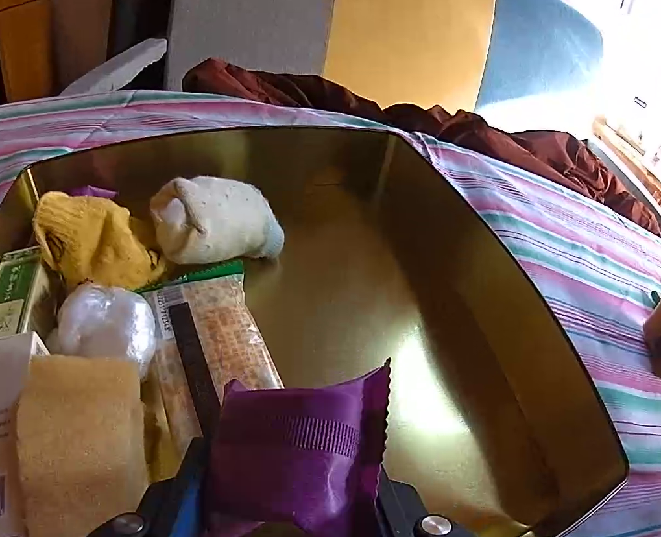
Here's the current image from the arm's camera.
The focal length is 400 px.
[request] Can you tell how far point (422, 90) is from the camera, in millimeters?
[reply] 901
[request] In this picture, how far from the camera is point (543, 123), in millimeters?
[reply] 939
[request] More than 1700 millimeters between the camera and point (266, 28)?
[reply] Nope
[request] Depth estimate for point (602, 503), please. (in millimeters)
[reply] 113
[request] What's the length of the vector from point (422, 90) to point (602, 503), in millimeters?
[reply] 957
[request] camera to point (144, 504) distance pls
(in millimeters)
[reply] 69
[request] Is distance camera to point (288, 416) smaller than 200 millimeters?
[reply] Yep
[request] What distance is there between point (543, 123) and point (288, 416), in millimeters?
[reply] 1131
